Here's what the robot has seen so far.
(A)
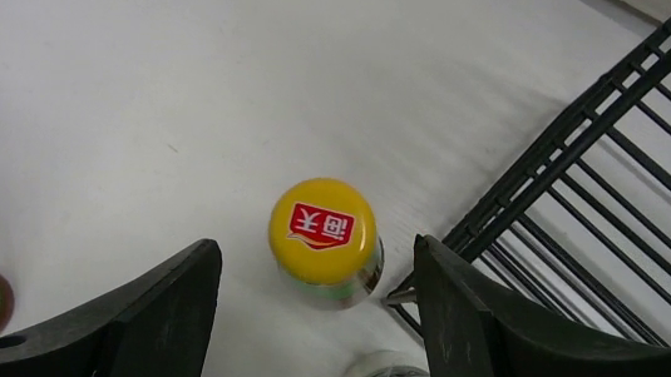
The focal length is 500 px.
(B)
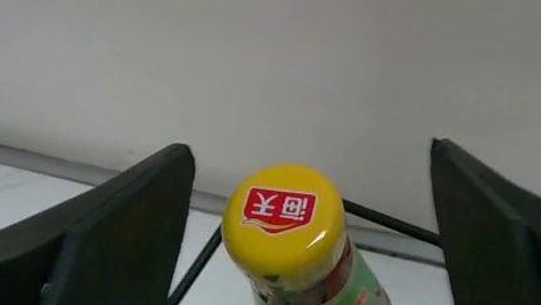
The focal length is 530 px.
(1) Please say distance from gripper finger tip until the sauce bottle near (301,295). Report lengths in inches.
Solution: 1.5
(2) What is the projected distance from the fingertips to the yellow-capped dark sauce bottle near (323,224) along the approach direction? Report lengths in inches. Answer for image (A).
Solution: 0.2
